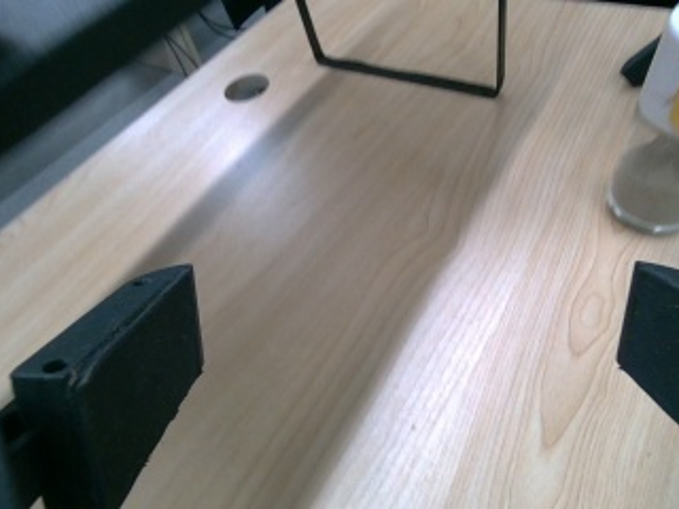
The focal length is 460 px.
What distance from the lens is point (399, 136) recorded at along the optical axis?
37.8cm

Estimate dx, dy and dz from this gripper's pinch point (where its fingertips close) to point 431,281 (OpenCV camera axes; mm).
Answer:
(43, 9, 173)

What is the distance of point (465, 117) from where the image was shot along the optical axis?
37.8 cm

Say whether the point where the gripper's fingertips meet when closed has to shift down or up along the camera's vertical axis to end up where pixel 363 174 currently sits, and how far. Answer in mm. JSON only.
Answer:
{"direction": "up", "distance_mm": 69}

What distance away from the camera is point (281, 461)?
23.8 cm

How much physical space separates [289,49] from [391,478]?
17.15 inches

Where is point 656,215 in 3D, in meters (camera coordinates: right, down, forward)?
(0.196, -0.024, 0.275)

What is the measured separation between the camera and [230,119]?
17.18 inches

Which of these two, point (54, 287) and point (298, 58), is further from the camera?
point (298, 58)

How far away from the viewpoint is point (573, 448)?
0.21 metres

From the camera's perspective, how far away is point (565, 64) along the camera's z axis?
395 millimetres

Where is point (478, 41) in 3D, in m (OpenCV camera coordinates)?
(0.137, -0.210, 0.445)

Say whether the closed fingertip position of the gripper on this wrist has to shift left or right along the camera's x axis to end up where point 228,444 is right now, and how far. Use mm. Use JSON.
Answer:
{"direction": "left", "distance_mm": 74}

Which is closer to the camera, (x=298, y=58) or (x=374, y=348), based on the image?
(x=374, y=348)

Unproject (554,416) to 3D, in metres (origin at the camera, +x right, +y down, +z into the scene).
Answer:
(0.108, 0.081, 0.225)

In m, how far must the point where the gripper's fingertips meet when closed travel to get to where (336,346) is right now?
0.17

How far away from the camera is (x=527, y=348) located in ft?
0.81

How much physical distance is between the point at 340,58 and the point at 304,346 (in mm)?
321

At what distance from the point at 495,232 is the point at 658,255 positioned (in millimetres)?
96

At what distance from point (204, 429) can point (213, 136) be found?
0.881ft

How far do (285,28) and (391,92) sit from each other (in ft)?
0.63

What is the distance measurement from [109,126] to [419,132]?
168.2 cm

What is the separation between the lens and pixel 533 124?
357 millimetres

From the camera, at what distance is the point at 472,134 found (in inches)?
14.28
